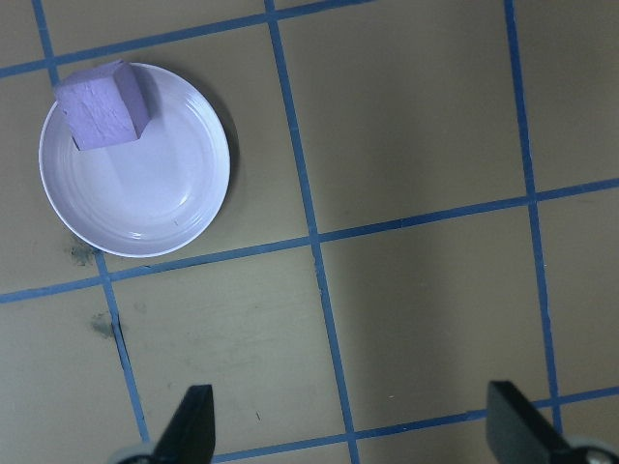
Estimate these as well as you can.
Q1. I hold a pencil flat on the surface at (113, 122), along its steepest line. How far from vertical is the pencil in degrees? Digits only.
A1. 66

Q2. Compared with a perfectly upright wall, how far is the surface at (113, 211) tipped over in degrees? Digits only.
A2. 80

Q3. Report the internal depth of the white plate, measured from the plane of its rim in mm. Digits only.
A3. 23

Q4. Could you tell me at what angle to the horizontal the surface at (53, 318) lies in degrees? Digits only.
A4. 0

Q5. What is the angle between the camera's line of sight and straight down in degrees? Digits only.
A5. 8

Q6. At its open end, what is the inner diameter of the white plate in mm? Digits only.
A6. 188

